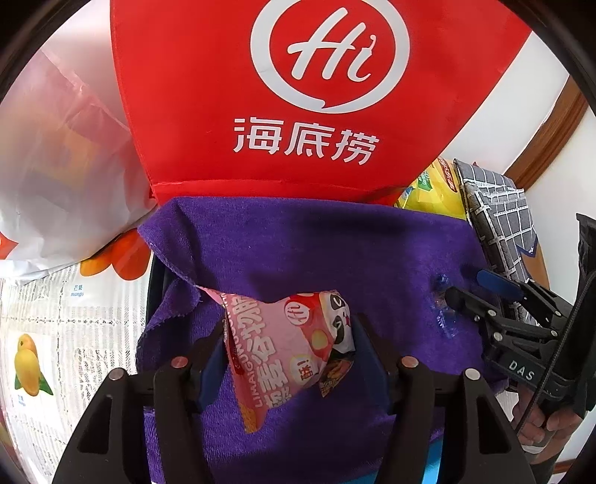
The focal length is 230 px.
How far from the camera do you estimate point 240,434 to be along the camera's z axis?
0.392 feet

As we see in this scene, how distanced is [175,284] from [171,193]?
0.230ft

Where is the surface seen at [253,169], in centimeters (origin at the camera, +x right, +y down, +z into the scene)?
(-2.8, -6.2, 14.9)

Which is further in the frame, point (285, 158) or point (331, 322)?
point (285, 158)

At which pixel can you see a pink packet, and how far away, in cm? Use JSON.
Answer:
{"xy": [282, 342], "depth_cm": 8.9}

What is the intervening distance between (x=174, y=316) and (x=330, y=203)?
0.467 ft

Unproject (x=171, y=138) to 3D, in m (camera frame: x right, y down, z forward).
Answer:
(-0.075, -0.074, 0.112)

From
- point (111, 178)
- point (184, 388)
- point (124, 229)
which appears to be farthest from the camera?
point (124, 229)

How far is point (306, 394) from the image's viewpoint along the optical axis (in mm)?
143

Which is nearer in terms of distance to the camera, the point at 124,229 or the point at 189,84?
the point at 189,84

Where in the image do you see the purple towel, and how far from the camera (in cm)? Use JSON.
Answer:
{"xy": [317, 253], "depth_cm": 19.4}

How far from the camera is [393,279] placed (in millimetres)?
200

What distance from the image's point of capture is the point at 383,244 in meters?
0.212

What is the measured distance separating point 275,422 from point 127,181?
0.217 metres

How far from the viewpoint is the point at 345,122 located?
4.75 inches

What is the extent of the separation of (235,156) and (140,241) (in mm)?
115

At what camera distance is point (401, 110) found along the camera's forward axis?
111 mm

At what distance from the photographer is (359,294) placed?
7.36 inches

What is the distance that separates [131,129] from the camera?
95mm
